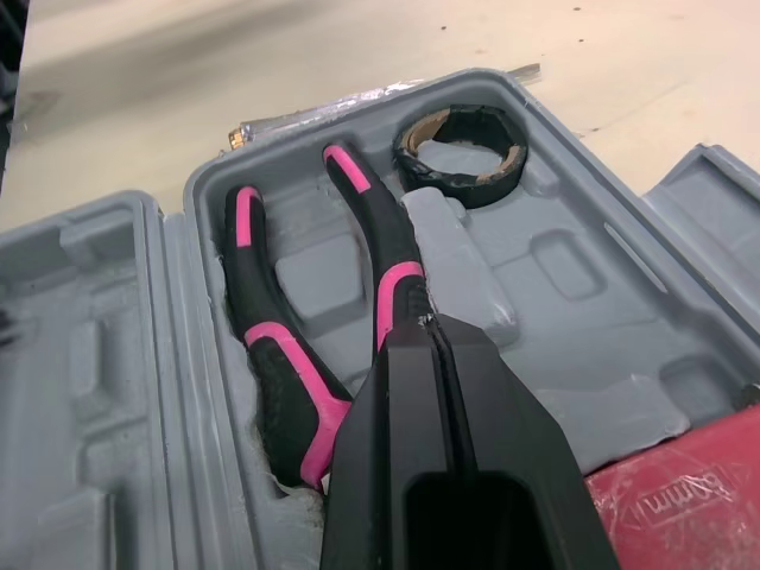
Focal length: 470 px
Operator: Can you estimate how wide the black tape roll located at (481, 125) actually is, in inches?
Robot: 1.7 in
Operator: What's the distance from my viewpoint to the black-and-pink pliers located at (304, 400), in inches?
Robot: 4.2 in
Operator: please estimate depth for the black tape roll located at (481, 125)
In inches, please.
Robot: 6.3 in
